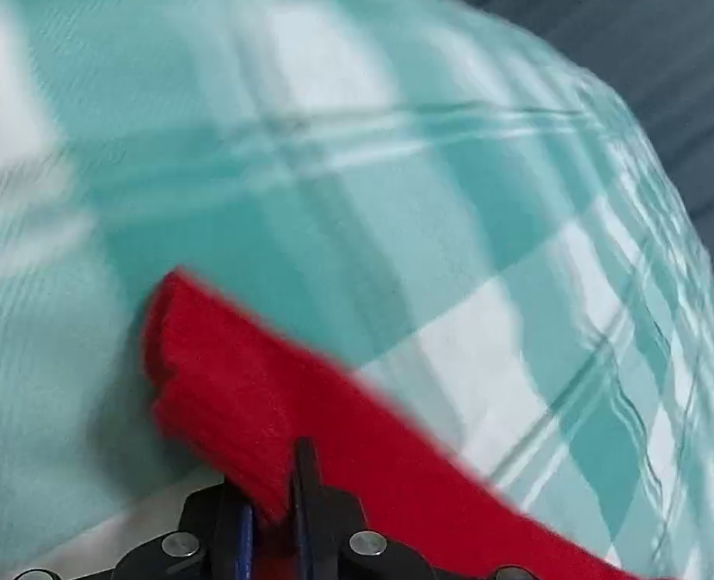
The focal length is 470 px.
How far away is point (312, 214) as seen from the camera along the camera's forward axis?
16.4 centimetres

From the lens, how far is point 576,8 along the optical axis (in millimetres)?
1723

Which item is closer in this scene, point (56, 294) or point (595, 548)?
point (56, 294)

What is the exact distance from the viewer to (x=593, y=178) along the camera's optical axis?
0.436 metres

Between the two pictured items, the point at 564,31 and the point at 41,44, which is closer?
the point at 41,44

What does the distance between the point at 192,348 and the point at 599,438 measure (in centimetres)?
23.2

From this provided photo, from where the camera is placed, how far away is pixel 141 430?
100 mm

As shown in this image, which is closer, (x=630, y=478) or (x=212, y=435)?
(x=212, y=435)

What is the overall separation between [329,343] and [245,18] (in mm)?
150

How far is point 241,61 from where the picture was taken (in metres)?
0.173

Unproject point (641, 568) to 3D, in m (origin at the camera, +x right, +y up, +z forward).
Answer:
(0.194, -0.168, 0.227)

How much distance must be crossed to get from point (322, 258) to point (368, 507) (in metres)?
0.082

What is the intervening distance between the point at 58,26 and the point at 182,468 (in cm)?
15.3

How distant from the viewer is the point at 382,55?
246mm

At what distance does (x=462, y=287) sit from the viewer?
203 mm

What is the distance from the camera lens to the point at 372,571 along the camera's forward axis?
69mm

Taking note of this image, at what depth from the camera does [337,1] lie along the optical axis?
0.817 ft

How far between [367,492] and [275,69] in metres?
0.165

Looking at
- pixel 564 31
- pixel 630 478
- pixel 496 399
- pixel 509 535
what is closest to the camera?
pixel 509 535

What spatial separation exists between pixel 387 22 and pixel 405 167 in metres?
0.135

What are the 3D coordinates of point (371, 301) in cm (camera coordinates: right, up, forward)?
(0.5, -0.4, 16.6)

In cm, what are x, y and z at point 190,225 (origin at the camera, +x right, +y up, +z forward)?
(-4.8, 2.0, 13.2)

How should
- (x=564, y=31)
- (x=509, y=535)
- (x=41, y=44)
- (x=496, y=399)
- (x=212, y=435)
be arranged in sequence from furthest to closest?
(x=564, y=31) → (x=496, y=399) → (x=509, y=535) → (x=41, y=44) → (x=212, y=435)
